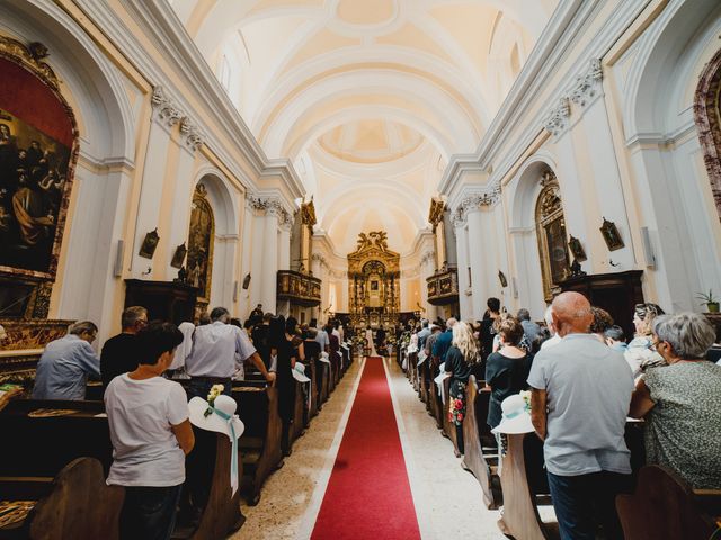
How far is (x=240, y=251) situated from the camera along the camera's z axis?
368 inches

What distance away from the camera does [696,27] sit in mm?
4152

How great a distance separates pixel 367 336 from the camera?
57.5 feet

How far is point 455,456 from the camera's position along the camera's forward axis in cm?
389

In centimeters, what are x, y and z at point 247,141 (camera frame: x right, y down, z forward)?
(-305, -348, 923)

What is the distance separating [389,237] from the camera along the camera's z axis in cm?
2458

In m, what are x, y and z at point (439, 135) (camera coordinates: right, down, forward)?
(2.86, -4.84, 12.33)

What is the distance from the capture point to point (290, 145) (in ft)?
38.9

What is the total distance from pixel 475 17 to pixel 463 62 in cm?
104

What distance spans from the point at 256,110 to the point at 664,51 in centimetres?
919

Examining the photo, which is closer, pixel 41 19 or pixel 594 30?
pixel 41 19

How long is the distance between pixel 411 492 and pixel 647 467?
2222 millimetres

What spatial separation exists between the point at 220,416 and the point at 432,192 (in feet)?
59.7

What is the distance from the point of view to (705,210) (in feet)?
13.4

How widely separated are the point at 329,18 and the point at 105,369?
10.2 m

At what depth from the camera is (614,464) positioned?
156cm

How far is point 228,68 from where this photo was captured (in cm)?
916

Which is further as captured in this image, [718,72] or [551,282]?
[551,282]

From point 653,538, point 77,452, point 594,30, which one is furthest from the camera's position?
point 594,30

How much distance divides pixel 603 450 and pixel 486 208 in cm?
940

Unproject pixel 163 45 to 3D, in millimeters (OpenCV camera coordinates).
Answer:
(-3347, -3826, 5832)

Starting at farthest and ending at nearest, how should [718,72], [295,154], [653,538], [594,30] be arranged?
[295,154] → [594,30] → [718,72] → [653,538]

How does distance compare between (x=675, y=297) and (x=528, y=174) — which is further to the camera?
(x=528, y=174)
